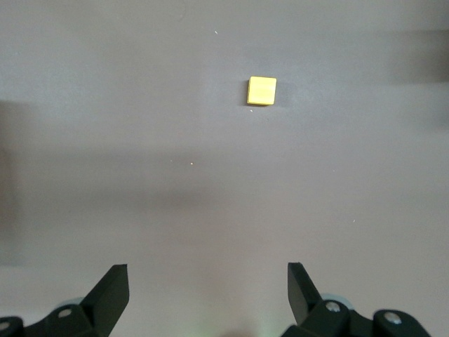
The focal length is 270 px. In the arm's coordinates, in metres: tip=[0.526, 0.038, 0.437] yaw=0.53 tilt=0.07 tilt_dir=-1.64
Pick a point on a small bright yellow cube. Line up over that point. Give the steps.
Small bright yellow cube: at (262, 87)
Spot straight below the gripper: (227, 161)
Gap right in the image ~ 0.070 m
Gap up in the image ~ 0.150 m
Image right, in the arm's axes = (cos(yaw), sin(yaw)) = (cos(0.53), sin(0.53)) = (0.863, 0.506)
Image up, in the arm's axes = (-sin(yaw), cos(yaw)) = (-0.506, 0.863)
Move = gap right * image right + gap up * image up = 0.070 * (0.863, 0.506) + 0.150 * (-0.506, 0.863) = (-0.015, 0.165) m
Goal = tip + move = (0.526, 0.038) + (-0.015, 0.165) = (0.511, 0.203) m
Distance to move = sqrt((-0.015)**2 + 0.165**2) = 0.166 m
Lined up already (within 0.02 m)? 0.166 >= 0.02, so no
